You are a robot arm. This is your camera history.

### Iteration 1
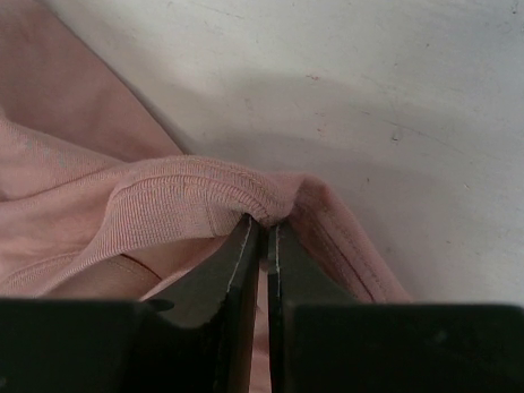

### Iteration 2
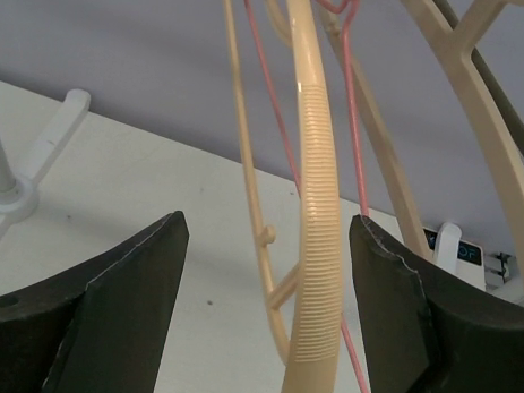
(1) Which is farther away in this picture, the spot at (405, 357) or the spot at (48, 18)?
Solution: spot at (48, 18)
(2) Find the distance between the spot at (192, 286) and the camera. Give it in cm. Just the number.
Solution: 56.3
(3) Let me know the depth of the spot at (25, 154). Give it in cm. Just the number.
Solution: 58.6
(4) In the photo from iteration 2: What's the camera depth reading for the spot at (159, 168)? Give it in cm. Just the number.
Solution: 64.1
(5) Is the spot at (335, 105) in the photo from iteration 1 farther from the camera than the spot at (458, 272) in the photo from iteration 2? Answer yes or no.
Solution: no
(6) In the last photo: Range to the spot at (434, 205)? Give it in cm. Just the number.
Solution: 66.4
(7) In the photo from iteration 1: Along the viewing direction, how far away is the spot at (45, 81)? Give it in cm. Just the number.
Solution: 19.1
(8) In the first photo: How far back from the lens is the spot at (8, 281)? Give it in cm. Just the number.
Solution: 19.0
